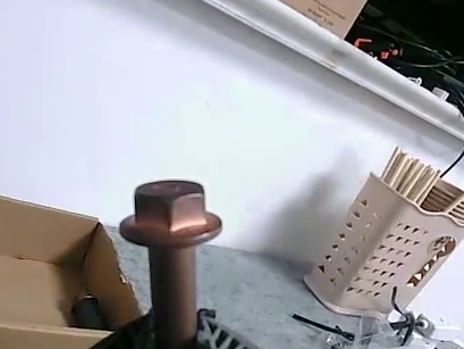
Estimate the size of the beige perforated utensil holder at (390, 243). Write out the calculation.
Real span ≈ 15.3 cm
Edge pixels: (344, 313), (418, 205)
Span in the image = √((418 - 344)² + (313 - 205)²) = 131 px
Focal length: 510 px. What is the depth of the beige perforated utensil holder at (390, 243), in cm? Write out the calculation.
Depth = focal length · real span / span in the image = 510 · 15.3 / 131 = 59.6 cm
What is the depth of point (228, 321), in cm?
48.4
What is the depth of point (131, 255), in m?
0.509
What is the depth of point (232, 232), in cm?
62.7
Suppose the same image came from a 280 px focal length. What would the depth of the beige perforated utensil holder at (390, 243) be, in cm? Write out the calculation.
Depth = focal length · real span / span in the image = 280 · 15.3 / 131 = 32.7 cm
